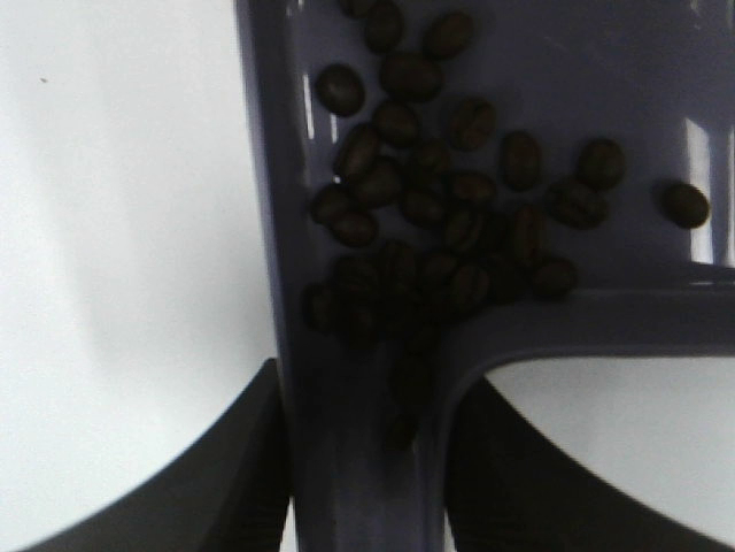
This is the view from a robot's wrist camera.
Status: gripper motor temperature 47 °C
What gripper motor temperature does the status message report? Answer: The gripper motor temperature is reported as 47 °C.
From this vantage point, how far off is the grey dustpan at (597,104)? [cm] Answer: 10.3 cm.
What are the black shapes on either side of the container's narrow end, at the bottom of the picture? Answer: Gripper fingers
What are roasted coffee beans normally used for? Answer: Making coffee
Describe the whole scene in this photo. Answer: A dark grey, scoop-like container with raised edges holds a scattering of dark brown coffee beans, many of them gathered near its narrow end. Black gripper fingers are visible on both sides of that end at the bottom of the picture. Everything is seen against a plain, pale surface.
